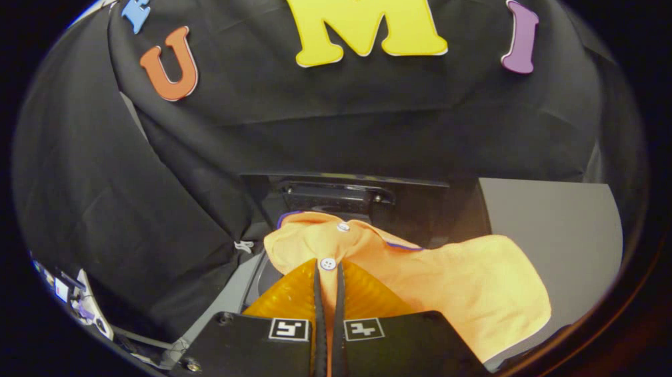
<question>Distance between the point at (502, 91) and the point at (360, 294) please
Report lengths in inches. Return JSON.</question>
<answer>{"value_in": 25.4}</answer>
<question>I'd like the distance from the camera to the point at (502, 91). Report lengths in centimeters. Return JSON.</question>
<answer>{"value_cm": 38.7}</answer>
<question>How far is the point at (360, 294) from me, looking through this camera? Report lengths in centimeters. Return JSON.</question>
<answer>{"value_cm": 9.3}</answer>
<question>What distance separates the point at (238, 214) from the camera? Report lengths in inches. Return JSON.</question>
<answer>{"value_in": 45.8}</answer>
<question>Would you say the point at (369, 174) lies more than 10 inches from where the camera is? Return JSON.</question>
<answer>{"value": true}</answer>
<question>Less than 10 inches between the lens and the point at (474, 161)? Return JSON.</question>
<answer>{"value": false}</answer>
